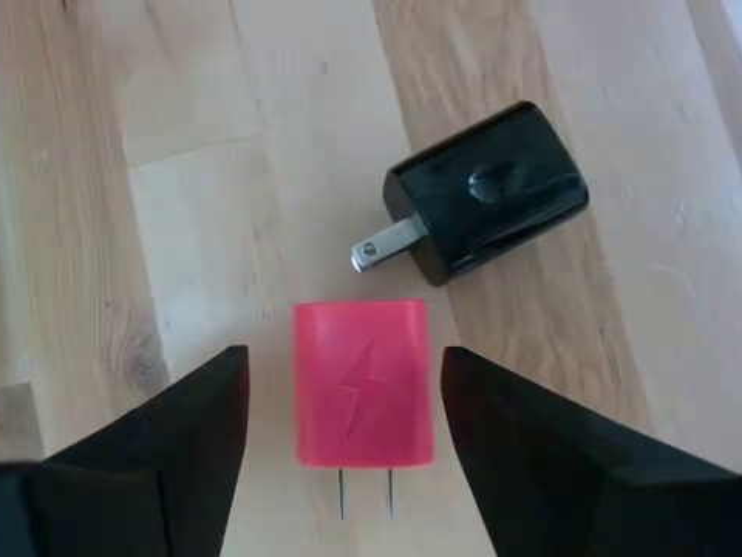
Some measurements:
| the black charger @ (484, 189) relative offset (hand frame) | right by 3 cm; up by 4 cm; forward by 2 cm |
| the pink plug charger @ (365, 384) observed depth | 11 cm |
